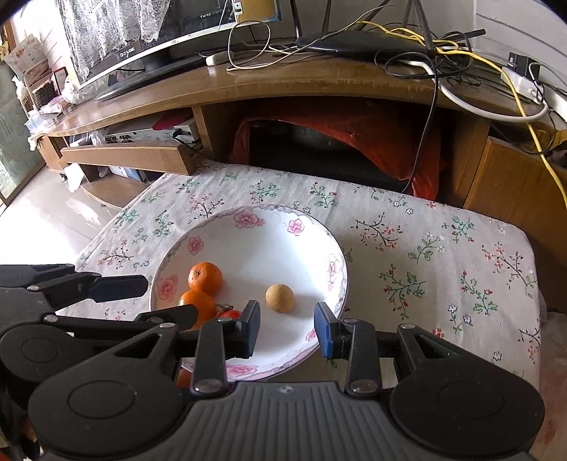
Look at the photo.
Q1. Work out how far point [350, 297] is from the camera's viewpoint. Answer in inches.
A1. 8.9 inches

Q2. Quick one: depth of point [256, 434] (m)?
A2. 0.042 meters

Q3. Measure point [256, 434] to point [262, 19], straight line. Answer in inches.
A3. 21.9 inches

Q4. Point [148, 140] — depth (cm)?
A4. 43.6 centimeters

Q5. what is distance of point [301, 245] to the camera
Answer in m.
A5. 0.254 meters

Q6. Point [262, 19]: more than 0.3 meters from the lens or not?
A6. yes

